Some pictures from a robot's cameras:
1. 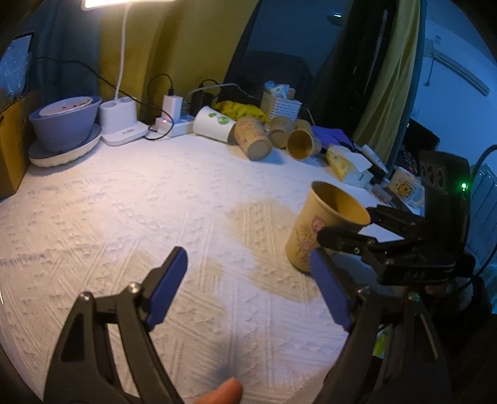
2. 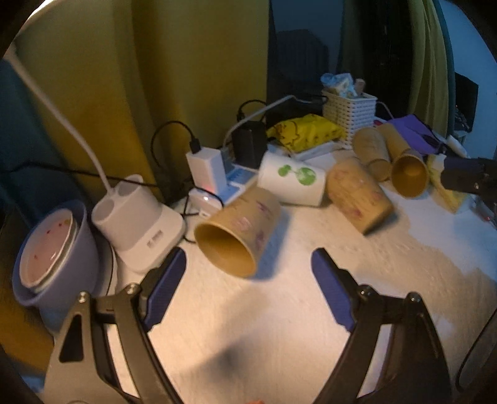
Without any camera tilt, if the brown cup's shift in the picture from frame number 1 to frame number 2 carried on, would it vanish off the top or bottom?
bottom

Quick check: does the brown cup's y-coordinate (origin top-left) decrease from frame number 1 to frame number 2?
no

